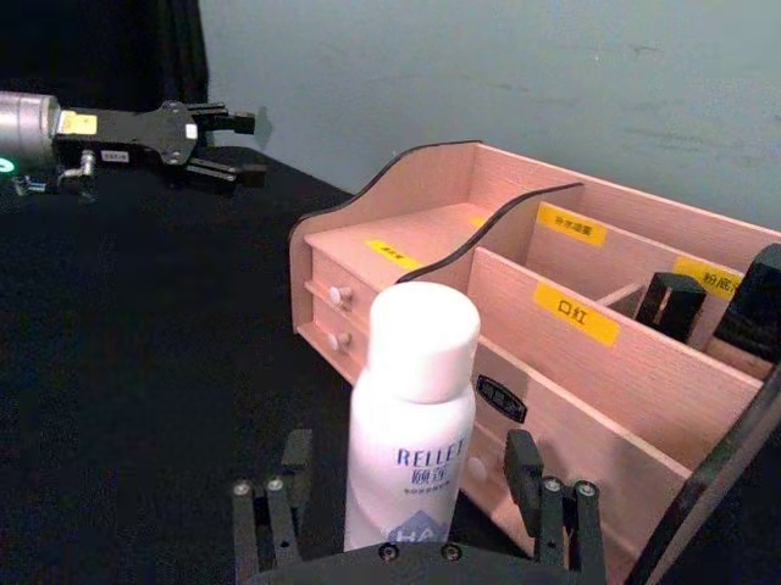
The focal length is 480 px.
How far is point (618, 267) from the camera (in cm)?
29.1
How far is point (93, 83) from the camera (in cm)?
83.6
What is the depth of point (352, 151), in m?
0.68
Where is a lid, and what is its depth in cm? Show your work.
Location: (424, 322)
Edge pixels: (419, 401), (427, 283)
Span in the image = sqrt((427 - 419)^2 + (401 - 283)^2) = 118 px
True span: about 3.9 cm
Depth = focal length * true span / span in the image = 480 * 3.9 / 118 = 15.9 cm
